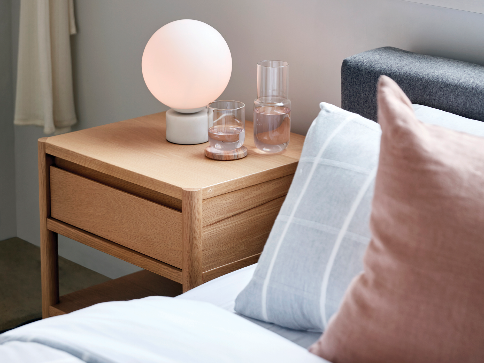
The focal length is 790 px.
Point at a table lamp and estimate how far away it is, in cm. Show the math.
Location: (187, 76)
Edge pixels: (187, 18), (187, 143)
Size in pixels = 143 - 18 = 125 px
Physical size: about 29.5 cm
Depth = focal length * physical size / size in pixels = 790 * 29.5 / 125 = 186.4 cm
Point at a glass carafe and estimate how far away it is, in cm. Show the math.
Location: (272, 107)
Edge pixels: (271, 151), (273, 60)
Size in pixels = sqrt((273 - 271)^2 + (151 - 60)^2) = 91 px
Physical size: about 21.5 cm
Depth = focal length * physical size / size in pixels = 790 * 21.5 / 91 = 186.6 cm
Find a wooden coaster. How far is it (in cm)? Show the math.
Location: (225, 154)
Edge pixels: (205, 153), (246, 153)
Size in pixels = 246 - 205 = 41 px
Physical size: about 9.6 cm
Depth = focal length * physical size / size in pixels = 790 * 9.6 / 41 = 185.0 cm
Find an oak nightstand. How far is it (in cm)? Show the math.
Location: (155, 207)
Edge pixels: (40, 215), (284, 195)
Size in pixels = sqrt((284 - 40)^2 + (215 - 195)^2) = 245 px
Physical size: about 56.4 cm
Depth = focal length * physical size / size in pixels = 790 * 56.4 / 245 = 181.9 cm
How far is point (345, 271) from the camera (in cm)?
134.1
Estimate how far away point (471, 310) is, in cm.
113.9
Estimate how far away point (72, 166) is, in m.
1.915
